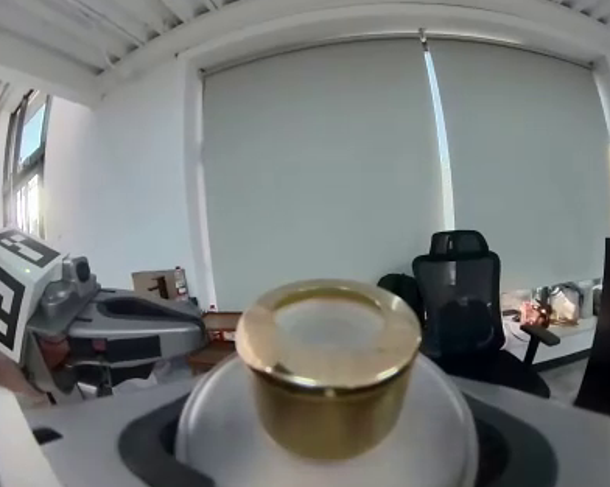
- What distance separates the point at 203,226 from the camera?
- ~1821mm
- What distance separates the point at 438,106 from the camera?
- ~1416mm
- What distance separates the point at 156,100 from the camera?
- ~1686mm
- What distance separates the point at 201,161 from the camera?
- ~1824mm
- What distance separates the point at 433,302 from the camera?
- ~1221mm
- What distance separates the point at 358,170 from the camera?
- ~1578mm
